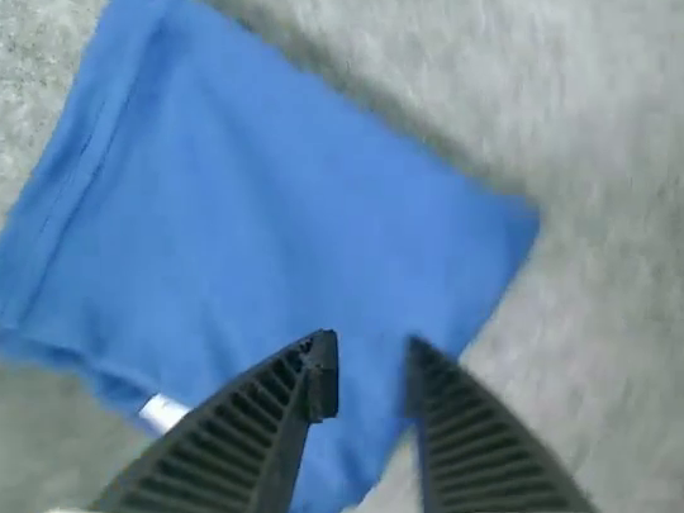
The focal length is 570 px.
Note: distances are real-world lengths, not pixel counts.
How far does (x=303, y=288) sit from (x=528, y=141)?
10.6 cm

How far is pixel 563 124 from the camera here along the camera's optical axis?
0.218 m

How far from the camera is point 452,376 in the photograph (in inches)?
4.44

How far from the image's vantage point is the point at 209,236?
0.748ft

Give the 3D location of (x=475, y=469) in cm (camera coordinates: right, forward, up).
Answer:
(2.1, 8.9, -3.3)

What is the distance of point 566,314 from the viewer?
22.7 cm

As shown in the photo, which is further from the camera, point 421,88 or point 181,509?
point 421,88

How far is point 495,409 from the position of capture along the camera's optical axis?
0.101m

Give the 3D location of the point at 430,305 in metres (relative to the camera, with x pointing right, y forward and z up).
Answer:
(0.034, 0.222, -0.019)

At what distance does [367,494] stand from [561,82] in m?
0.185

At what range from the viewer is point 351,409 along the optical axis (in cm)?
23.3

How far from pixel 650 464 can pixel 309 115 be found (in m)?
0.199

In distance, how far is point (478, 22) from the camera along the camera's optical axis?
215 millimetres

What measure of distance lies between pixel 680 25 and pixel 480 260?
11.7 cm

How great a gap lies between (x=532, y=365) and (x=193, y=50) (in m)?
0.180

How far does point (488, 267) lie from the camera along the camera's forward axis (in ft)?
0.708

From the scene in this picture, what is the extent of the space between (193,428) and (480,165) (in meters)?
0.161

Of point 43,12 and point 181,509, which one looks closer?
point 181,509

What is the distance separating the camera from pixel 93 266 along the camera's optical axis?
0.236 meters

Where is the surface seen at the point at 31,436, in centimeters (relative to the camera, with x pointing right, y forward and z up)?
(-13.1, 24.9, -7.6)
